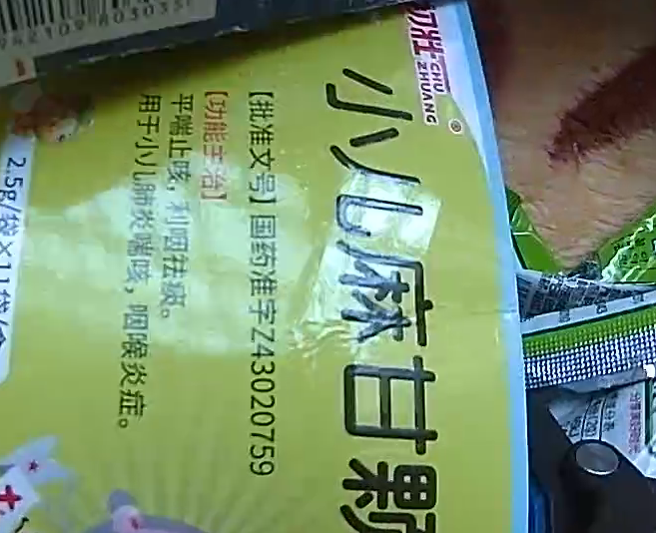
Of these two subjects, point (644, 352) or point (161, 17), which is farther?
point (644, 352)

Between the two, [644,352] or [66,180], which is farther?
[644,352]

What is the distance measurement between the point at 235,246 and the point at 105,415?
26 mm

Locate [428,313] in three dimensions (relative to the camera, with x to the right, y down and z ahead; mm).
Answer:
(13, 6, 78)

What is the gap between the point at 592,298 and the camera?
106mm

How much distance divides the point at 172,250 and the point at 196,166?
12 mm

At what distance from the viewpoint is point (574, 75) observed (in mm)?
132

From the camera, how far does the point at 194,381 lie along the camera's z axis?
0.071 meters

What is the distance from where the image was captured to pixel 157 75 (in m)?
0.080

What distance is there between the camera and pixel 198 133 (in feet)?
0.259

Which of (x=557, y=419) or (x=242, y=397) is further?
(x=557, y=419)

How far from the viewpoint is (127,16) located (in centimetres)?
6.5

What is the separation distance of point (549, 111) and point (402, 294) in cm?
7.7

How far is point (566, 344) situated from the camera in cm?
10.3

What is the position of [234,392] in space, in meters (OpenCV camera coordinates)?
(-0.011, 0.015, 0.071)

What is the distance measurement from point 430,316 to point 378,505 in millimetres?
24

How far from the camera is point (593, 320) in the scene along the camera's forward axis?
0.337 feet
